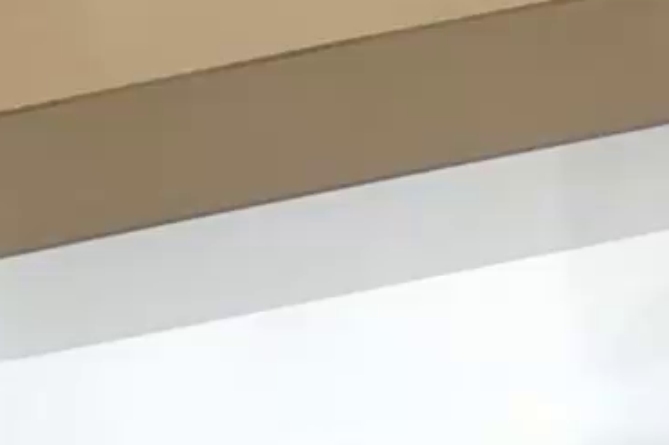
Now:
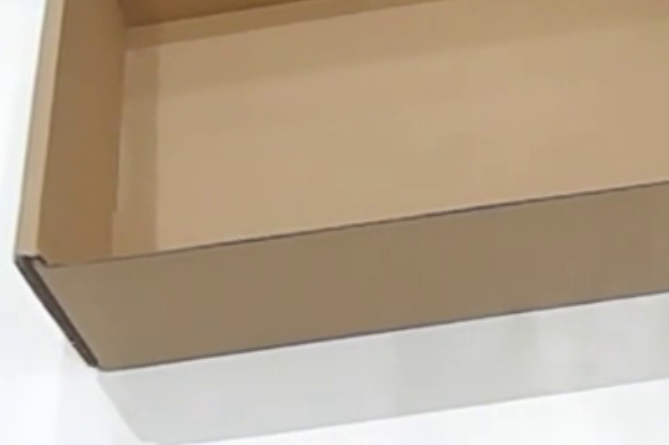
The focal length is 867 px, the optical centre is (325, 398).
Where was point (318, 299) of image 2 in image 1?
[132, 179]
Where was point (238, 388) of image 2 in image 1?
[58, 290]
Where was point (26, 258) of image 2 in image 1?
out of view
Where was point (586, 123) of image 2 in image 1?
out of view
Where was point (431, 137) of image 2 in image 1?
out of view
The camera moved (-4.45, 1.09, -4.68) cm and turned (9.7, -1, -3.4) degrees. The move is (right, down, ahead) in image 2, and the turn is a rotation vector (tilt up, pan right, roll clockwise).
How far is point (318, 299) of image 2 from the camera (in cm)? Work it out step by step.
In image 1: (132, 179)
Lens distortion: small
Without the rotation = (132, 179) rotated by (-9.7, 1, 3.4) degrees = (162, 320)
Shift in x = 162 - 318 = -156 px
Pixels from centre = 162 - 325 = -163 px
Depth = (focal length * move right - pixels from centre * move ahead) / shift = (867 * (-4.45) - (-163) * (-4.68)) / (-156) = (-3858.15 - 762.84) / (-156) = -4620.99 / (-156) = 29.6 cm
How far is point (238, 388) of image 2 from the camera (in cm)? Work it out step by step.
In image 1: (58, 290)
Lens distortion: small
Without the rotation = (58, 290) rotated by (-9.7, 1, 3.4) degrees = (79, 422)
Shift in x = 79 - 238 = -159 px
Pixels from centre = 79 - 325 = -246 px
Depth = (focal length * move right - pixels from centre * move ahead) / shift = (867 * (-4.45) - (-246) * (-4.68)) / (-159) = (-3858.15 - 1151.28) / (-159) = -5009.43 / (-159) = 31.5 cm
